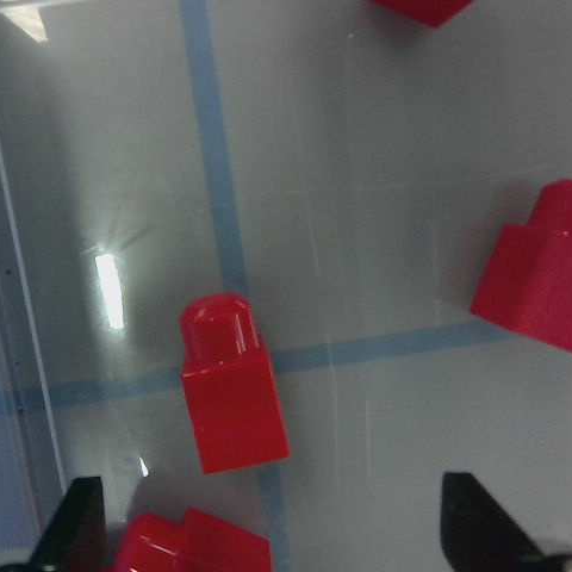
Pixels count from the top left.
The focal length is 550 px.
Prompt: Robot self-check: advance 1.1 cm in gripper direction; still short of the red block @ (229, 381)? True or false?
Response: True.

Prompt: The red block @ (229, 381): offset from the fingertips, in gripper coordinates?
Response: Left: 1.2 cm, up: 2.3 cm, forward: 2.7 cm.

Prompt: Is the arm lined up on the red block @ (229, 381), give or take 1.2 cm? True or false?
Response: False.

